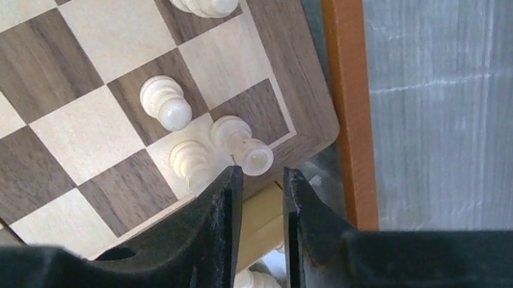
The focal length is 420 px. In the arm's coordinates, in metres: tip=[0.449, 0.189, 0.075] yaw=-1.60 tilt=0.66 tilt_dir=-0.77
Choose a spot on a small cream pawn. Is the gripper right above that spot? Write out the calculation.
Small cream pawn: pixel (167, 107)
Spot straight below the gripper: (246, 159)
Offset right in the image ≈ -0.028 m
Offset up in the image ≈ 0.025 m
Image right, in the arm's axes = (cos(yaw), sin(yaw)) = (cos(-1.60), sin(-1.60)) = (-0.029, -1.000)
Image up, in the arm's axes = (-sin(yaw), cos(yaw)) = (1.000, -0.029)
Move = offset right × image right + offset up × image up = -0.028 × (-0.029, -1.000) + 0.025 × (1.000, -0.029) = (0.026, 0.027) m
Target = tip + move = (0.449, 0.189) + (0.026, 0.027) = (0.475, 0.216) m
Length of the move = √(0.026² + 0.027²) = 0.037 m
Lined up (within 0.02 m)? 0.037 ≥ 0.02, so no
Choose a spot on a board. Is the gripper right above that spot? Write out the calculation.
Board: pixel (25, 24)
Spot straight below the gripper: (246, 159)
Offset right in the image ≈ -0.066 m
Offset up in the image ≈ 0.052 m
Image right, in the arm's axes = (cos(yaw), sin(yaw)) = (cos(-1.60), sin(-1.60)) = (-0.029, -1.000)
Image up, in the arm's axes = (-sin(yaw), cos(yaw)) = (1.000, -0.029)
Move = offset right × image right + offset up × image up = -0.066 × (-0.029, -1.000) + 0.052 × (1.000, -0.029) = (0.054, 0.064) m
Target = tip + move = (0.449, 0.189) + (0.054, 0.064) = (0.503, 0.253) m
Length of the move = √(0.054² + 0.064²) = 0.084 m
Lined up (within 0.02 m)? 0.084 ≥ 0.02, so no
